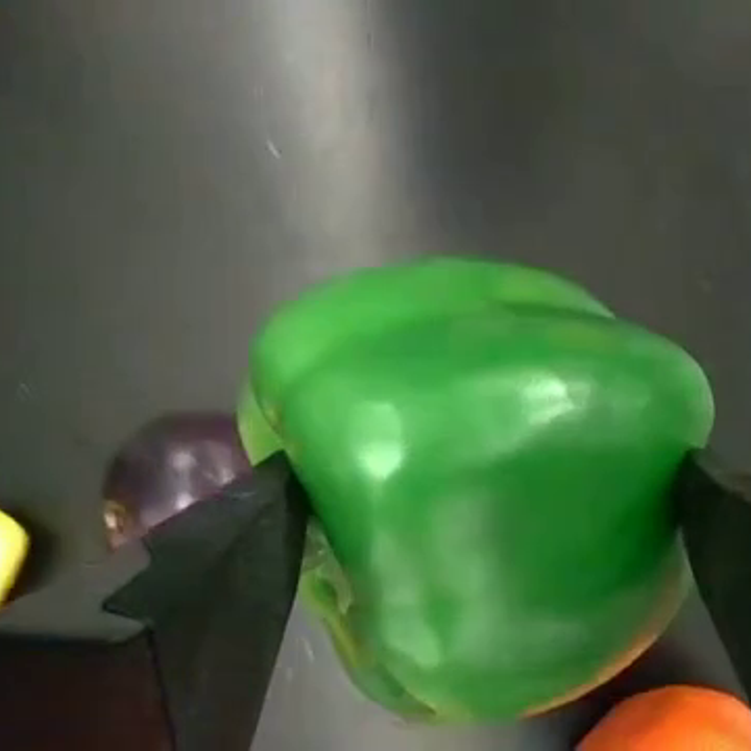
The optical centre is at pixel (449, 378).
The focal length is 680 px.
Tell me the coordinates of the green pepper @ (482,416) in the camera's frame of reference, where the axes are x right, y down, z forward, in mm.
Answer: (5, 6, 90)
